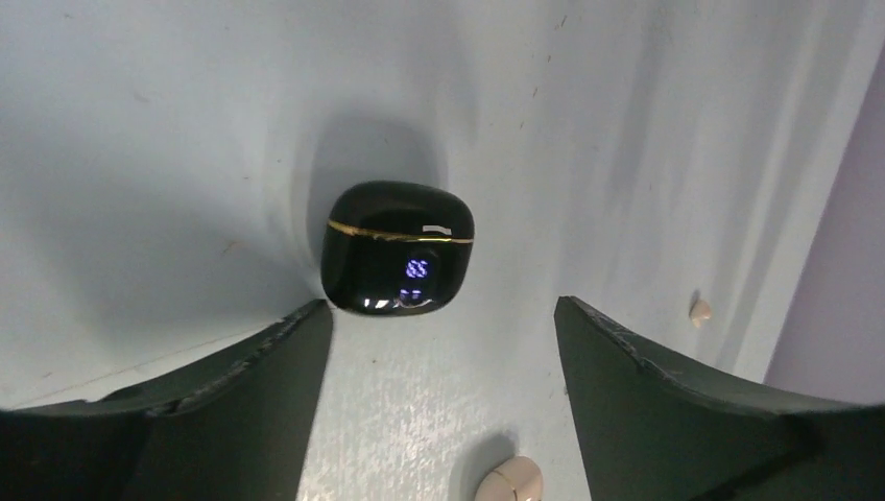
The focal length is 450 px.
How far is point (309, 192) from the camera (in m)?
0.140
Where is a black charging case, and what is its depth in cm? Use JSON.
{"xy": [398, 242], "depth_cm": 13.5}
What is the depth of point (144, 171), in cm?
11.2
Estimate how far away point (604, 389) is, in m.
0.110
